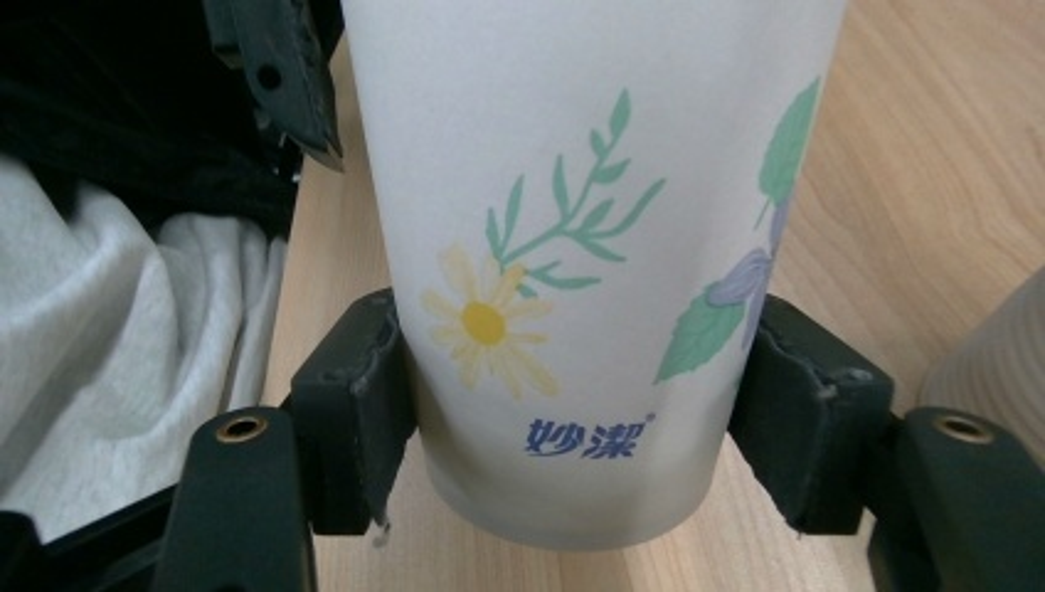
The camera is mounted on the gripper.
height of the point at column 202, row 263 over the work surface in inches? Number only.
0.0
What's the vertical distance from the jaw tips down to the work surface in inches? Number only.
3.7
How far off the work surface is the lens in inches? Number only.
7.5
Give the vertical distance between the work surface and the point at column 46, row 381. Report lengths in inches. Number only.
2.0
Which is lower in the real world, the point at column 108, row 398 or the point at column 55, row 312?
point at column 108, row 398
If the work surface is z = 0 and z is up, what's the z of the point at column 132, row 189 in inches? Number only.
1.3
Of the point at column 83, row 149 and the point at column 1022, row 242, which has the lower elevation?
point at column 1022, row 242
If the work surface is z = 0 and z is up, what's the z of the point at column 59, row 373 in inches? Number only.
1.9
